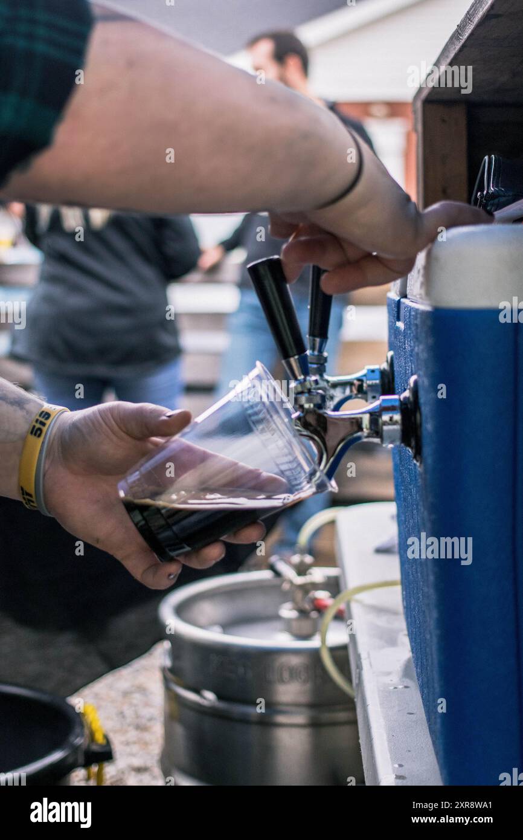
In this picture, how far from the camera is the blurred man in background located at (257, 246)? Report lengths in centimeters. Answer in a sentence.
Along the camera's viewing axis, the blurred man in background located at (257, 246) is 364.3 cm out.
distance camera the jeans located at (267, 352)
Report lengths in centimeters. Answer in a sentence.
The distance between the lens and the jeans located at (267, 352) is 387.7 cm.
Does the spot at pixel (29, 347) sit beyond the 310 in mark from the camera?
nope
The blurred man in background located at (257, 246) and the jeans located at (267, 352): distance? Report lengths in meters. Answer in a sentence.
From the blurred man in background located at (257, 246) to the jeans located at (267, 352) it is 0.357 m.
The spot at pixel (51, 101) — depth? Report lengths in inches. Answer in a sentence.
Seen from the camera, the spot at pixel (51, 101) lies at a depth of 43.9 in.
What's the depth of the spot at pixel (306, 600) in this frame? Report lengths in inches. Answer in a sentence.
The camera is separated from the spot at pixel (306, 600) by 86.0 in.
